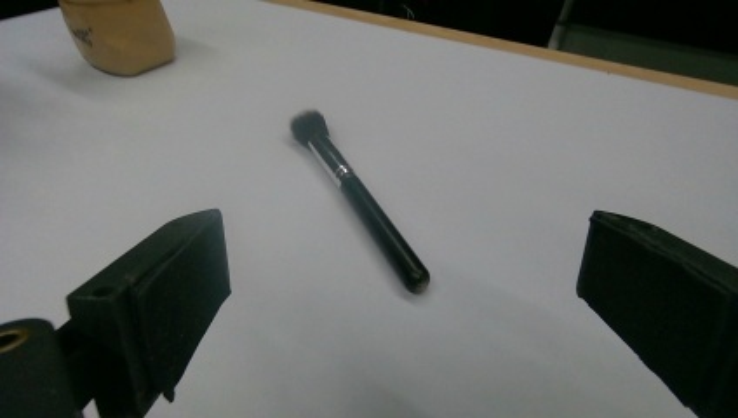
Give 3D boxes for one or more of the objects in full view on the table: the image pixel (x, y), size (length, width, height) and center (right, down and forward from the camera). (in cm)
1. black makeup brush: [310, 129]; [13.7, 1.8, 1.6]; [-1.1, -0.9, 19.9] cm

